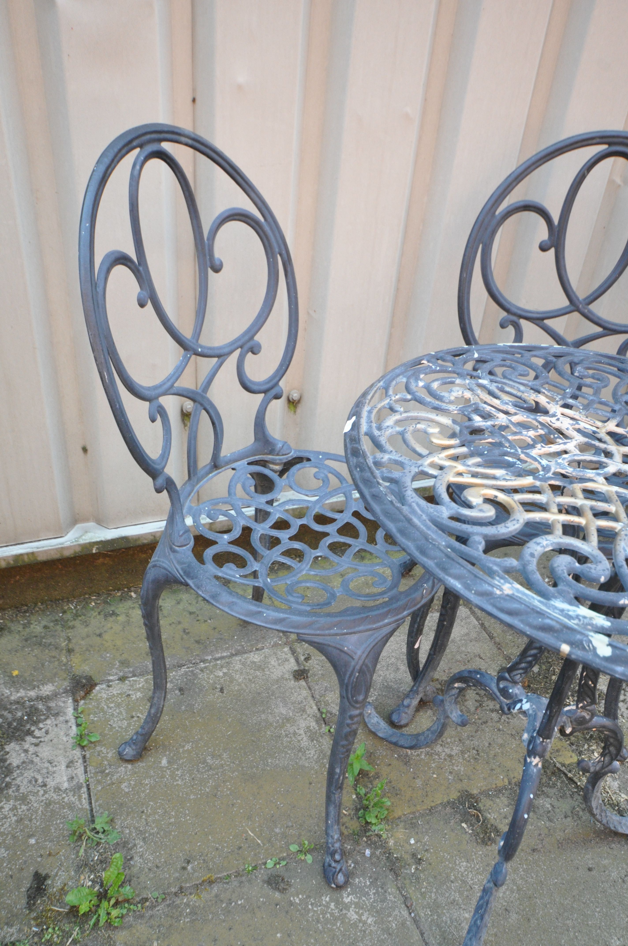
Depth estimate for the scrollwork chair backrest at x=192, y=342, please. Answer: Roughly 95.3 cm from the viewpoint.
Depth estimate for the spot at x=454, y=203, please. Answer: Roughly 119.4 cm from the viewpoint.
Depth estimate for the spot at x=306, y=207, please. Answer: Roughly 114.9 cm from the viewpoint.
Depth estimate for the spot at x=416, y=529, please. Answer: Roughly 66.0 cm from the viewpoint.
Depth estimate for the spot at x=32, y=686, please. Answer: Roughly 111.4 cm from the viewpoint.
